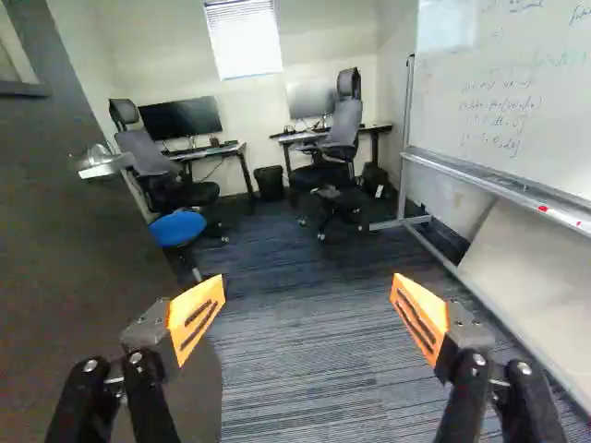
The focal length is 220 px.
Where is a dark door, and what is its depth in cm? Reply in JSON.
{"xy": [65, 240], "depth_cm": 39.0}
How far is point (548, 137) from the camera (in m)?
0.680
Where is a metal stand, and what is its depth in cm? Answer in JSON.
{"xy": [405, 139], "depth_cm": 153.2}
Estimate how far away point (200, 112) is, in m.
2.404
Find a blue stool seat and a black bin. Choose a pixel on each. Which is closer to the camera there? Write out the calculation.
Blue stool seat: at (177, 229), depth ~ 116.4 cm
Black bin: at (271, 181), depth ~ 276.6 cm
Depths: 116.4 < 276.6
Closer: blue stool seat
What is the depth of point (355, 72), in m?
1.595
